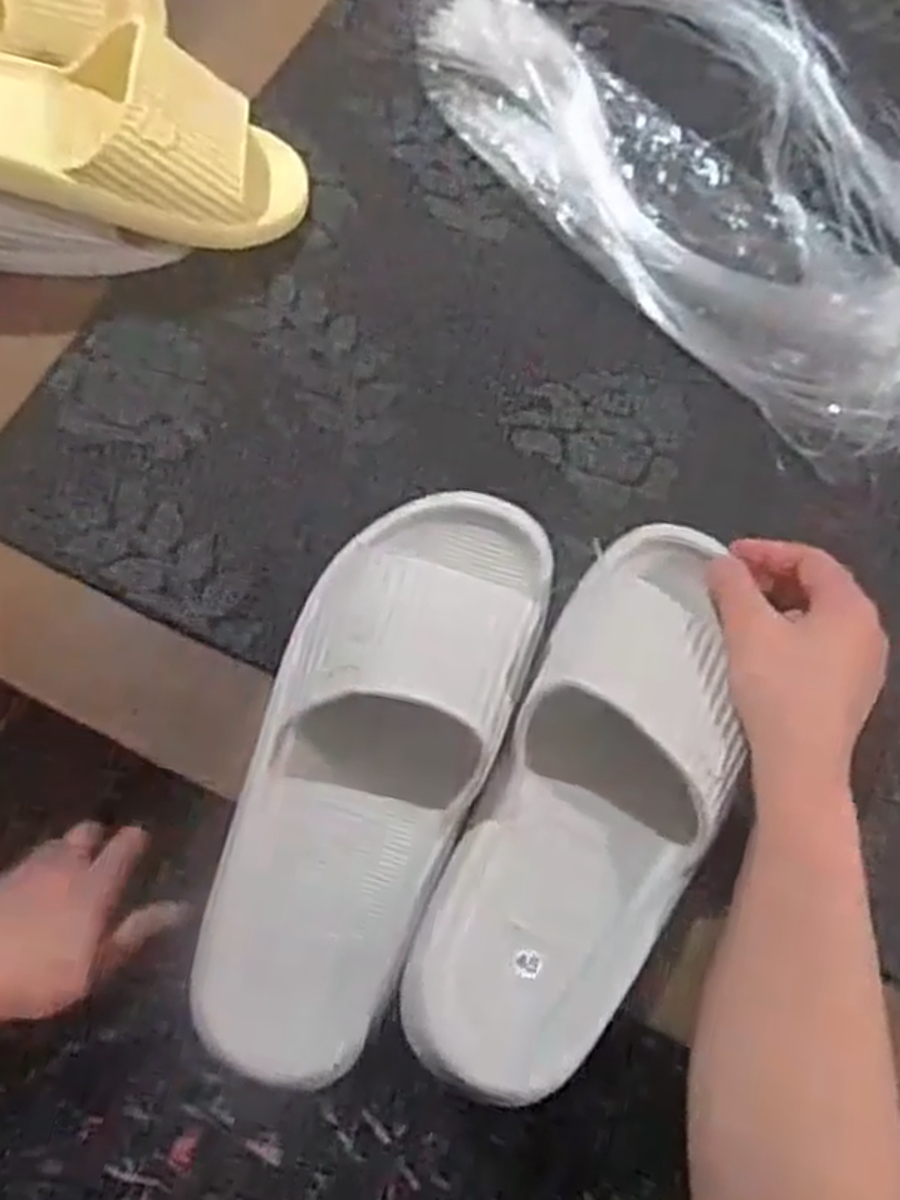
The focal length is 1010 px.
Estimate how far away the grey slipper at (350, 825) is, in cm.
47.1
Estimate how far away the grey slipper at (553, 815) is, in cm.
47.0
